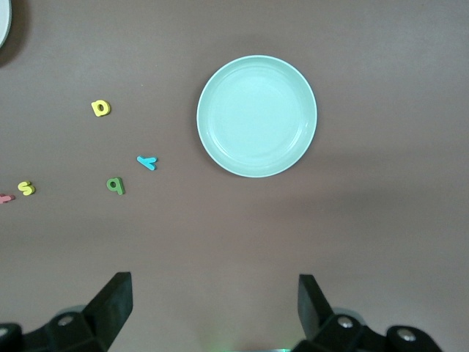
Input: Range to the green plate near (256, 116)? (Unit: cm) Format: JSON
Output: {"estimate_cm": 48.6}
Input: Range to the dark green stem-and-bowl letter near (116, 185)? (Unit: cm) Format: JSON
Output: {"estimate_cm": 51.1}
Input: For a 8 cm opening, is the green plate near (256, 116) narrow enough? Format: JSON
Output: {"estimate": false}
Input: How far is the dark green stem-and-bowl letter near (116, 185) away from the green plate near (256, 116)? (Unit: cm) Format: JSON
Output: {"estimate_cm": 27.9}
